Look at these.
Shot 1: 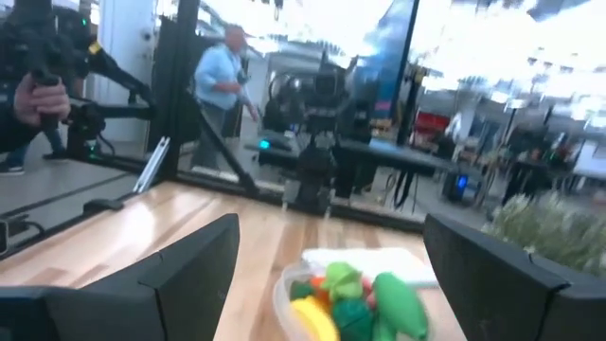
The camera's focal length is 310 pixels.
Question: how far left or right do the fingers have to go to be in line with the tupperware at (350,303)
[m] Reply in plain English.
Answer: Probably 0.042 m to the right.

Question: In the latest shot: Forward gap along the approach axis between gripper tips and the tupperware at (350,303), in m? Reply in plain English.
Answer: 0.177 m forward.

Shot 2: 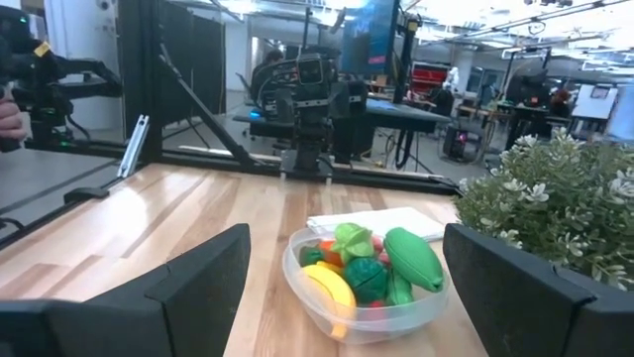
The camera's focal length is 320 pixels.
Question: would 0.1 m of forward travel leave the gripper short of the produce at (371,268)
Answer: Yes.

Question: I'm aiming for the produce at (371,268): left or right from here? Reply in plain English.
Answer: It's right for the produce at (371,268).

